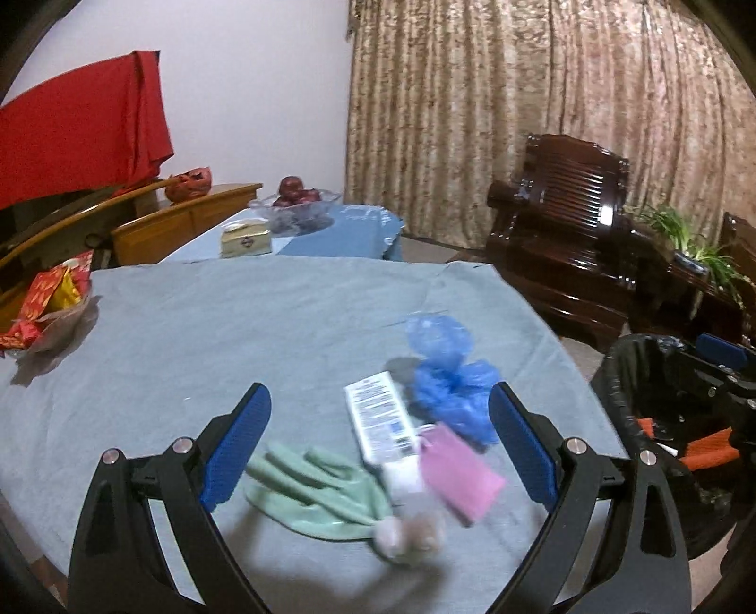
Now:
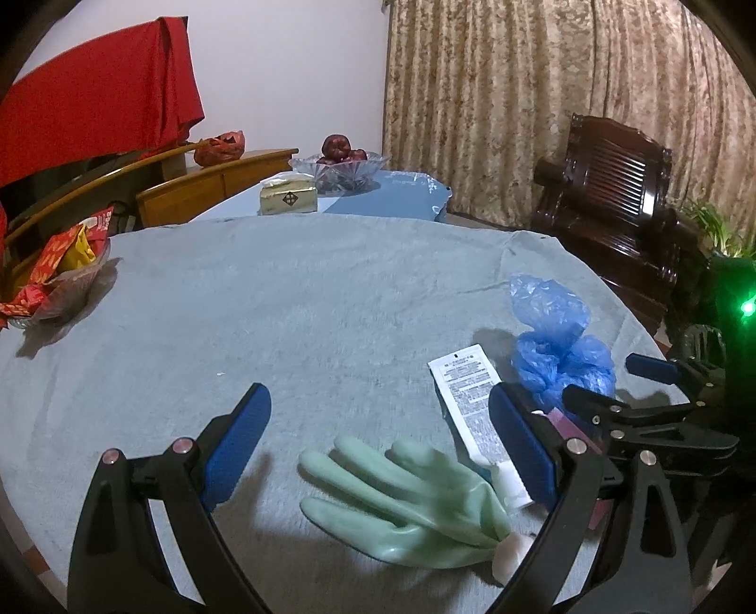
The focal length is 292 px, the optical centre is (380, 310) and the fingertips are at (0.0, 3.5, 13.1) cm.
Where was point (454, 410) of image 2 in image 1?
[358, 424]
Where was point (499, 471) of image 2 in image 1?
[385, 469]
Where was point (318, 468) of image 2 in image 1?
[256, 466]
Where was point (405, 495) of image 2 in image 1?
[315, 485]
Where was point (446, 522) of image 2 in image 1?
[343, 506]
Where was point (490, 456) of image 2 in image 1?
[380, 458]
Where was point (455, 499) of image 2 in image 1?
[350, 489]
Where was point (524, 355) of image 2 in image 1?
[419, 379]
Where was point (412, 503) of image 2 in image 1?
[320, 491]
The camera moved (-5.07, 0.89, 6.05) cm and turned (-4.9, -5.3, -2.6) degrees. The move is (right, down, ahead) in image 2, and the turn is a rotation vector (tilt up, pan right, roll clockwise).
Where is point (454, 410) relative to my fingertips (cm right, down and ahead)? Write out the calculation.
Same point in image 1: (358, 424)
Lens distortion: too large to triangulate
Depth: about 18.7 cm
Right of the camera: about 5.1 cm
Down from the camera: about 6.9 cm
Offset = (right, down, depth) - fingertips = (5.1, 6.9, 18.7) - (0.0, 3.5, 13.1) = (5.1, 3.4, 5.6) cm
Between the fingers? no
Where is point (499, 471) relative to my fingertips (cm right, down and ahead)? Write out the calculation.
Same point in image 1: (385, 469)
Lens distortion: too large to triangulate
Depth: about 13.6 cm
Right of the camera: about 6.7 cm
Down from the camera: about 9.1 cm
Offset = (right, down, depth) - fingertips = (6.7, 9.1, 13.6) - (0.0, 3.5, 13.1) = (6.7, 5.6, 0.5) cm
Between the fingers? no
